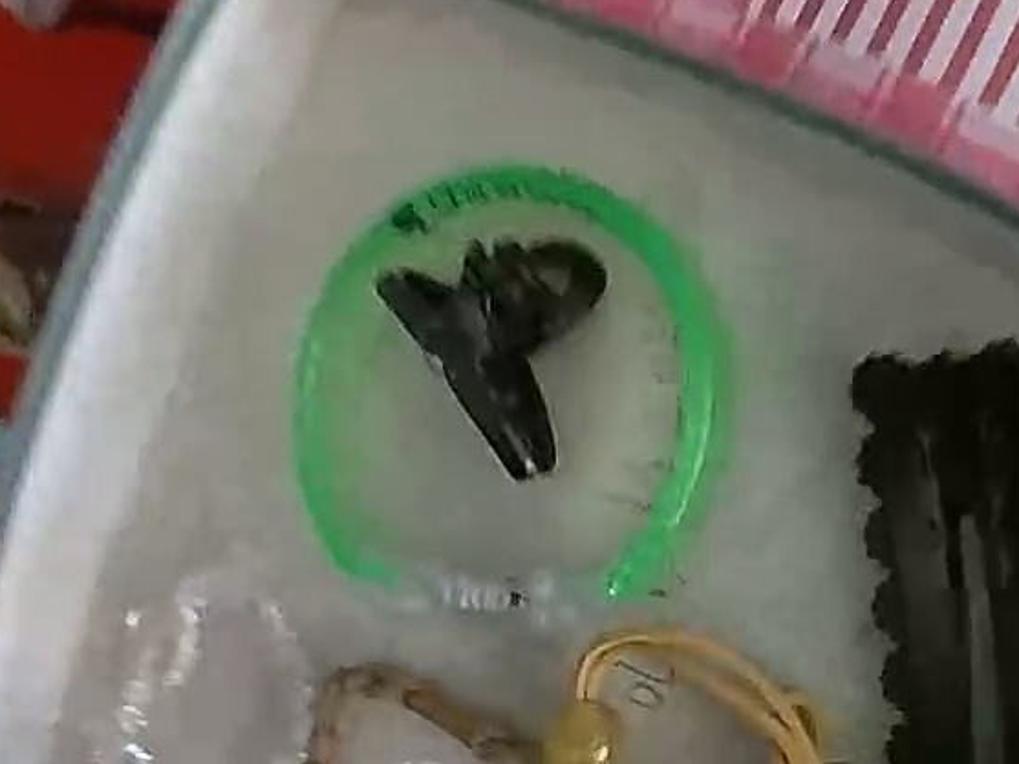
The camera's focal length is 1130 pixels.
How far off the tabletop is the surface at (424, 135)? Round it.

Around 0.00 metres

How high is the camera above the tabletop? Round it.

Around 0.16 metres

